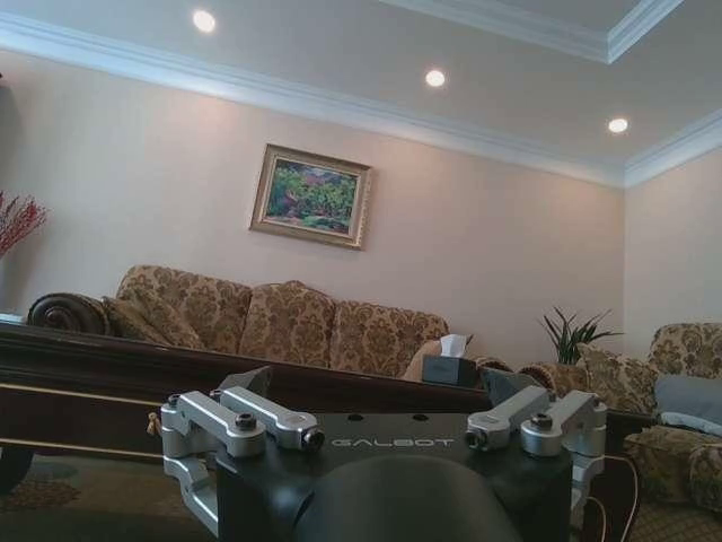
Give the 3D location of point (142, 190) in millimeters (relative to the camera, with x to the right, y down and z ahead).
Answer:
(-1419, -561, 2929)

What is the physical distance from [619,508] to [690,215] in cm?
286.0

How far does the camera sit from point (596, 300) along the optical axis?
3409 mm

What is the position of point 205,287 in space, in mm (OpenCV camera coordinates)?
(-888, 78, 2622)

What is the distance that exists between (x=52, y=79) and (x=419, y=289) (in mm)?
2887

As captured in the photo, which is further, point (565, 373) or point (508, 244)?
point (508, 244)

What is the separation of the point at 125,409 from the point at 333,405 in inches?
15.04

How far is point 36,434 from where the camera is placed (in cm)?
76.8

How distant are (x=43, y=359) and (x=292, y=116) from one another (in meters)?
2.781

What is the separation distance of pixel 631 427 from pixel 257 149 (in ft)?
9.216

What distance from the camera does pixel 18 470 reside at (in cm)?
135.3

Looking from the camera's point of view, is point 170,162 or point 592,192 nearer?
point 170,162

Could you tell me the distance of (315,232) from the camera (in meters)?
3.095

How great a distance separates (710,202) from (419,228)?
1.932m

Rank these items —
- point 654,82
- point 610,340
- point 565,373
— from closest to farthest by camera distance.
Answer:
1. point 565,373
2. point 654,82
3. point 610,340

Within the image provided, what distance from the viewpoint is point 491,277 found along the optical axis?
3.280 m

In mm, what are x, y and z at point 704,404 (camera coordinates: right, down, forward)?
(1212, 453, 1512)

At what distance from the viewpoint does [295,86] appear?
3.224m

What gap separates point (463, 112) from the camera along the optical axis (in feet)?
10.800

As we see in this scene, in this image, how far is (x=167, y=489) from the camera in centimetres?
156.8

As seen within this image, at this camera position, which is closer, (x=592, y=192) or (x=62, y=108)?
(x=62, y=108)

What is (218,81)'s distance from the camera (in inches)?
124.41

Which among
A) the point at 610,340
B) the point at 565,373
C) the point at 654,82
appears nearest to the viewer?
the point at 565,373
